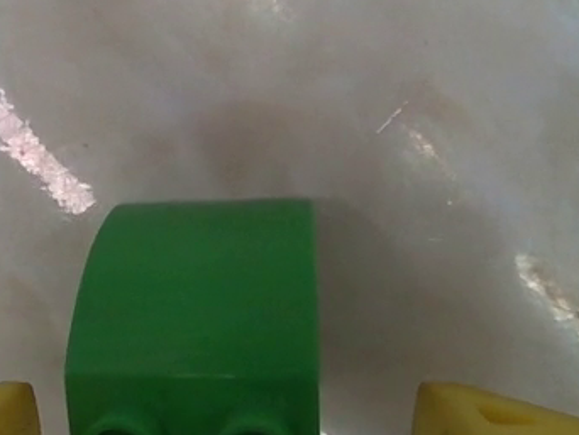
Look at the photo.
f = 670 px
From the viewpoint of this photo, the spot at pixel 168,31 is 10.0 cm away.
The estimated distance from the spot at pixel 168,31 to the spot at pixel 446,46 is 4.2 cm.
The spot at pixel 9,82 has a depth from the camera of 10.2 cm.
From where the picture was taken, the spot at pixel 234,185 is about 10.5 cm away.
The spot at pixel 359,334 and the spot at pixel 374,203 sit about 2.1 cm from each other.
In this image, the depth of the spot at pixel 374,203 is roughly 10.5 cm.
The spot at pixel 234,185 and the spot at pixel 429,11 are 3.9 cm apart.
